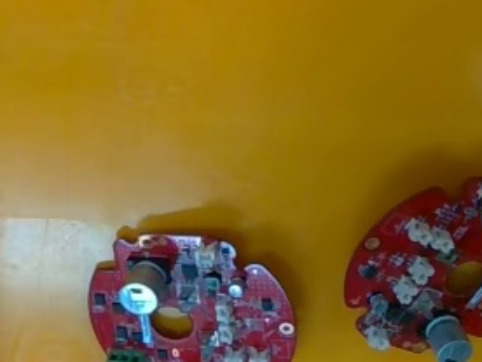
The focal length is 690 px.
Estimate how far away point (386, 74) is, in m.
0.26
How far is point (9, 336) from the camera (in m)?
0.31
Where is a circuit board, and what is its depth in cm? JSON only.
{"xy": [215, 319], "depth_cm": 28.8}
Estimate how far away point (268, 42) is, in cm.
25.3
